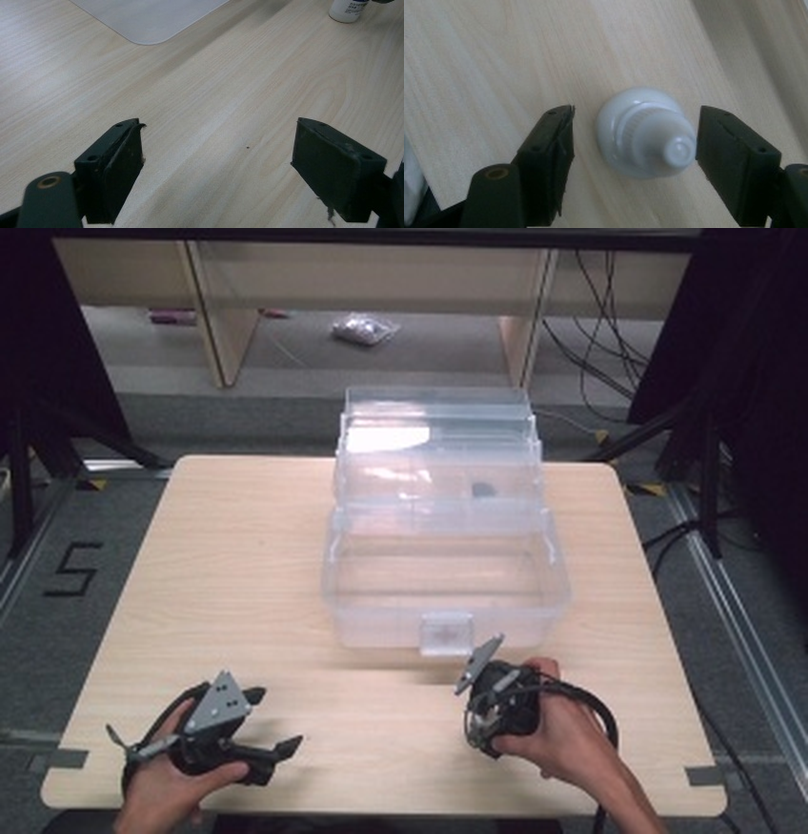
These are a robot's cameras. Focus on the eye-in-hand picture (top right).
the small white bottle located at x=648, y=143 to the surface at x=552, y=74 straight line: 0.06 metres
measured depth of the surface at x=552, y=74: 0.13 metres
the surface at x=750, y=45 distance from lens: 0.14 metres
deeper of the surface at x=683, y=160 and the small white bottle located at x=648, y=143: the small white bottle located at x=648, y=143
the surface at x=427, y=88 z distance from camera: 0.13 metres
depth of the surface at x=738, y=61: 0.14 metres
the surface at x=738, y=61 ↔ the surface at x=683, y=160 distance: 0.08 metres
